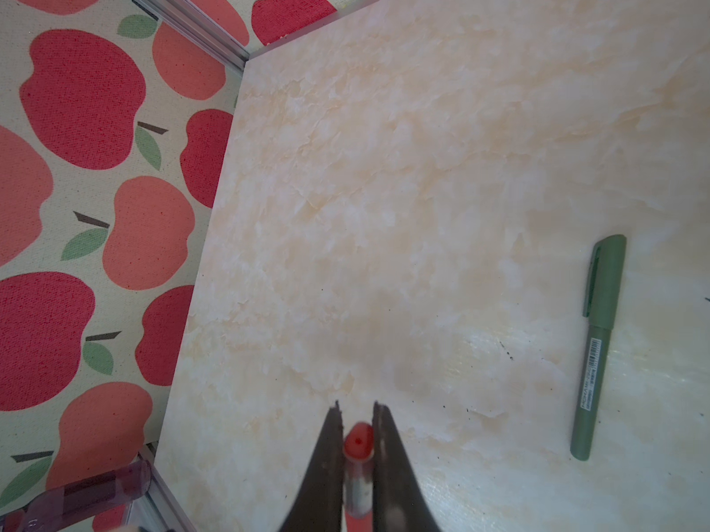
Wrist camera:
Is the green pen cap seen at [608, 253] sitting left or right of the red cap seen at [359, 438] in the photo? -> right
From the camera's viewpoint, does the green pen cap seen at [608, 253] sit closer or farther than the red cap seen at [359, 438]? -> farther
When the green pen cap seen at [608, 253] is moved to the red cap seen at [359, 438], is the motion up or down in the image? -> down
